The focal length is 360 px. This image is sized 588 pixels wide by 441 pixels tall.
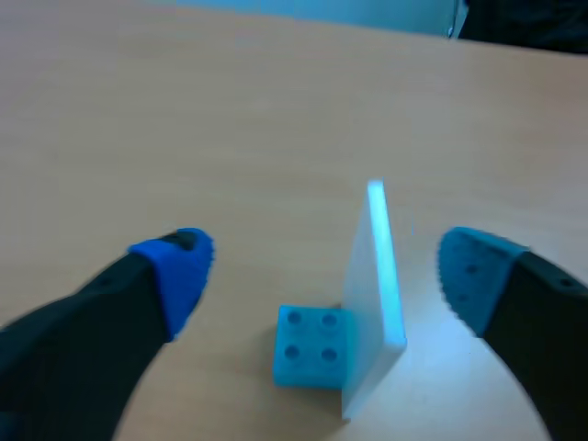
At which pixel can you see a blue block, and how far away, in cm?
(311, 345), 16.0 cm

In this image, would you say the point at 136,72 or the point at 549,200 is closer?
the point at 549,200

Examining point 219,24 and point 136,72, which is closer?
point 136,72

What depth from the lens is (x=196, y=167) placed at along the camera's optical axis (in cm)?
25.7

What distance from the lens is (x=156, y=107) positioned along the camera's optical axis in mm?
298

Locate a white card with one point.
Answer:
(376, 294)

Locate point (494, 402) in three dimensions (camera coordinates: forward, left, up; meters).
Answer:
(0.175, -0.096, -0.086)

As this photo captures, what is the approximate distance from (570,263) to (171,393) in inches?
9.78

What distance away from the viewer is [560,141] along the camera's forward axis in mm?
307

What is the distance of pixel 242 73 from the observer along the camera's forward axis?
13.25 inches

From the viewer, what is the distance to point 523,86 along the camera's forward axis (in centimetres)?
35.8

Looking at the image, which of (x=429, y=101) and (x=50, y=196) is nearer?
(x=50, y=196)

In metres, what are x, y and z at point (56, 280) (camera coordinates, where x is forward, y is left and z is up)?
(0.197, 0.132, -0.029)

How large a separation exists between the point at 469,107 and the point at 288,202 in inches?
8.15

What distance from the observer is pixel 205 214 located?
0.760 ft

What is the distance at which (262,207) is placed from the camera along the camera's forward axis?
239mm

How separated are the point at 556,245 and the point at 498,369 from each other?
10.6 cm

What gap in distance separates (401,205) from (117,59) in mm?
297

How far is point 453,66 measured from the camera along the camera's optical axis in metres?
0.374
